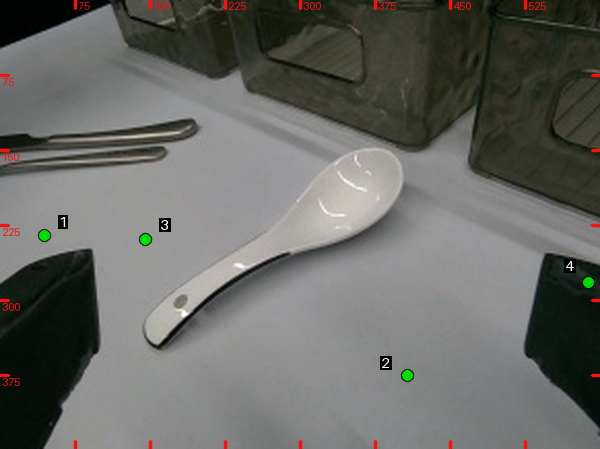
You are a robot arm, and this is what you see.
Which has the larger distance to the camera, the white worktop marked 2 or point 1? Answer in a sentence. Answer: Between point 1 and the white worktop marked 2, the one that lies farther from the camera is point 1.
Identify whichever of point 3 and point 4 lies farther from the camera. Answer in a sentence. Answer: Of point 3 and point 4, the more remote from the camera is point 3.
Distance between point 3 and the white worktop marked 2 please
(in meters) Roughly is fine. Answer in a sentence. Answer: The 3D distance between point 3 and the white worktop marked 2 comes to 0.14 m.
